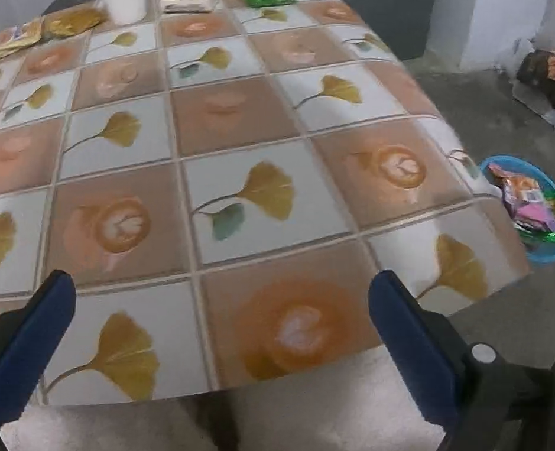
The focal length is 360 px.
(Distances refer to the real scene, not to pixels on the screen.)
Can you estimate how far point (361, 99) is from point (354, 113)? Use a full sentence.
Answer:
The real-world distance between point (354, 113) and point (361, 99) is approximately 0.8 inches.
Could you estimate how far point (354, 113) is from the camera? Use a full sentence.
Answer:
Relative to the camera, point (354, 113) sits at a depth of 9.7 inches.
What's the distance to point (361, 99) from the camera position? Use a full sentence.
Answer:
The distance between the camera and point (361, 99) comes out to 10.1 inches.
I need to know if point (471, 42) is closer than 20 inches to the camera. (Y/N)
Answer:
N
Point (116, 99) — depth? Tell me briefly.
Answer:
The camera is separated from point (116, 99) by 11.1 inches.
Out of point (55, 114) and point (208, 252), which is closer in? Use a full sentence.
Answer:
Comparing point (55, 114) with point (208, 252), the nearer to the camera is point (208, 252).
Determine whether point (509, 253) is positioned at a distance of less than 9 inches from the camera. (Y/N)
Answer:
Y
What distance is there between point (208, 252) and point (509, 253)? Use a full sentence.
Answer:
The actual distance between point (208, 252) and point (509, 253) is close to 6.5 inches.
